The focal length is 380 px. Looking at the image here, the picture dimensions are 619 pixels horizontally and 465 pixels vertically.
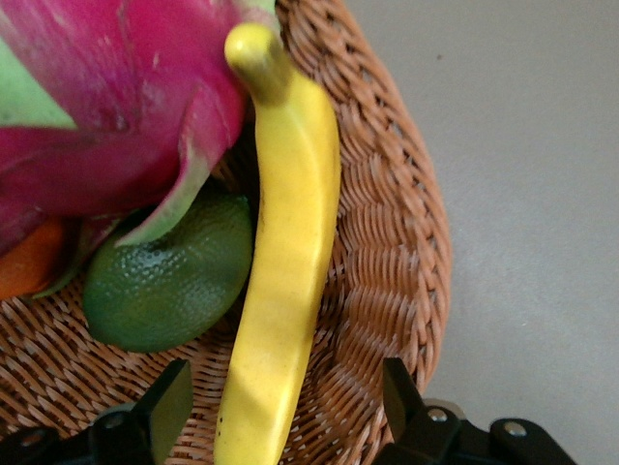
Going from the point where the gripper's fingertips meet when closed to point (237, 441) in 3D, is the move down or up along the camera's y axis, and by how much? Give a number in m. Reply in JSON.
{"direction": "down", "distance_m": 0.028}

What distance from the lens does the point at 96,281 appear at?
148mm

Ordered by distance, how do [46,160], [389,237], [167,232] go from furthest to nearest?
[389,237]
[167,232]
[46,160]

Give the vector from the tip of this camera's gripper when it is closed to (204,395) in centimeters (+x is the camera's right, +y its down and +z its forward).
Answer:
(-5.0, 3.1, 4.5)

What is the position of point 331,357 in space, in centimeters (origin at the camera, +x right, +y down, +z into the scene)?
(1.0, 6.5, 19.6)

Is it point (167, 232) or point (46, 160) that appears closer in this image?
point (46, 160)

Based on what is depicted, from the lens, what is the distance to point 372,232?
174 mm

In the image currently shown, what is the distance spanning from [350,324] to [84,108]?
0.478ft

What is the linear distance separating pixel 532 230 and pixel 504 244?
18 millimetres

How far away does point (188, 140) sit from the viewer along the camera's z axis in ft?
0.410

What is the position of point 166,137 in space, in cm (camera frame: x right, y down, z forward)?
(-4.8, -3.2, 12.2)

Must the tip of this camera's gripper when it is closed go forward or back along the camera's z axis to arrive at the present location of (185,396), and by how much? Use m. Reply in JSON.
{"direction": "back", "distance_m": 0.019}

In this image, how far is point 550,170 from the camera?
21.4 cm

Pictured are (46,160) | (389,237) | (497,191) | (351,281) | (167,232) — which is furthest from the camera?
(497,191)

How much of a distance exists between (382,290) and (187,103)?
11.4cm

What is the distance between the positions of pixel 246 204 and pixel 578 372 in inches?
8.94

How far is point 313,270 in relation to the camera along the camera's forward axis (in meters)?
0.159

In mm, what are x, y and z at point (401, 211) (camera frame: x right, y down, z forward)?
(37, -9, 156)

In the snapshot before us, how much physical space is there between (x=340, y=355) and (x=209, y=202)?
10.1cm

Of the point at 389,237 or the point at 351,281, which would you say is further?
the point at 351,281

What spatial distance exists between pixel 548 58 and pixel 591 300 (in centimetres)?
14.4

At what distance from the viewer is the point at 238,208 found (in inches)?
6.53

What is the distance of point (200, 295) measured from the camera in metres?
0.154

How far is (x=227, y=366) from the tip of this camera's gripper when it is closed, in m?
0.059

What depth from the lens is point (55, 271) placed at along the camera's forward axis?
154 millimetres

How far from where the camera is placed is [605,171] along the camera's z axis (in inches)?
8.42
